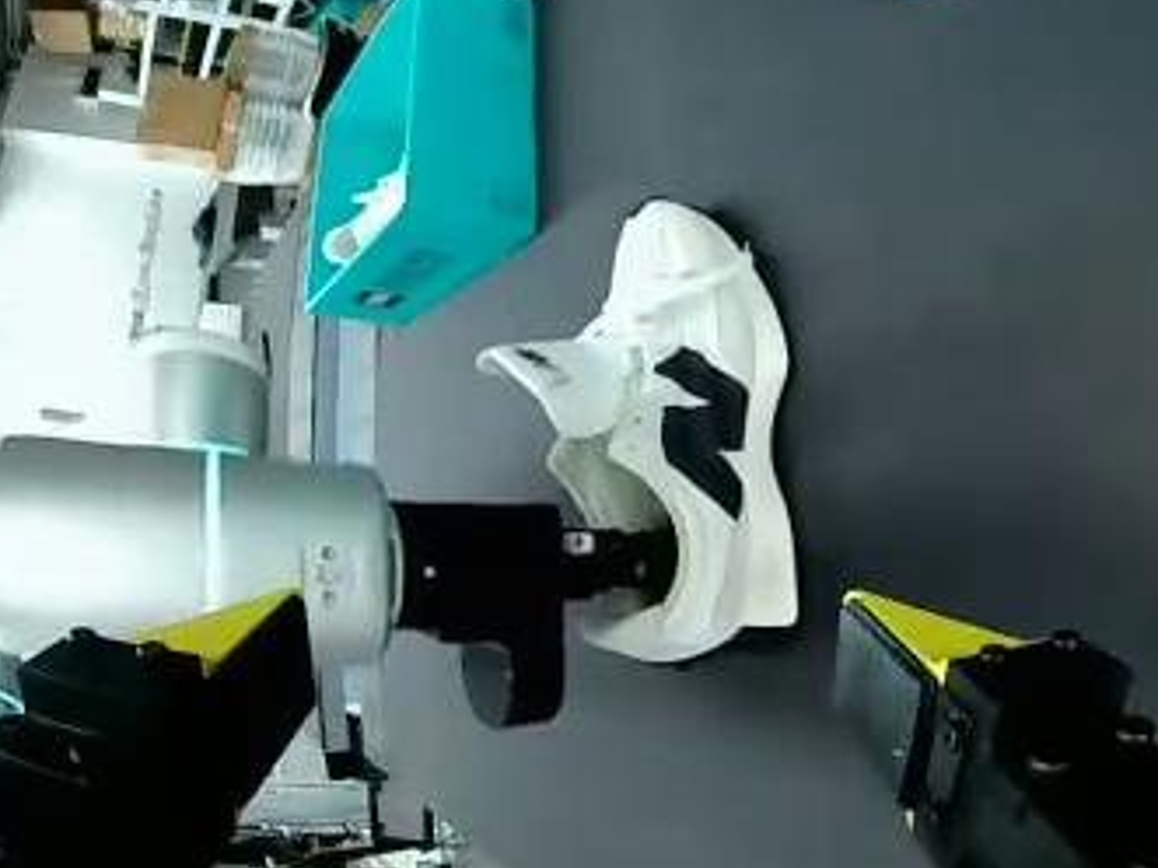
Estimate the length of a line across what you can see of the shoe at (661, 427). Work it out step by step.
True span ~ 21.8 cm
Edges: (609, 289), (736, 627)
Span in the image = sqrt((736 - 609)**2 + (627 - 289)**2) = 361 px
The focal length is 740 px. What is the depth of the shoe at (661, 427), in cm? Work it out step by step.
Depth = focal length * true span / span in the image = 740 * 21.8 / 361 = 44.7 cm
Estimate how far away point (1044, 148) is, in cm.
29.9
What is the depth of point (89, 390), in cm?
389.5
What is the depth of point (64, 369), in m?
3.84
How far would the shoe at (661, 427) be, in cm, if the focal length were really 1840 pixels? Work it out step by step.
Depth = focal length * true span / span in the image = 1840 * 21.8 / 361 = 111.1 cm
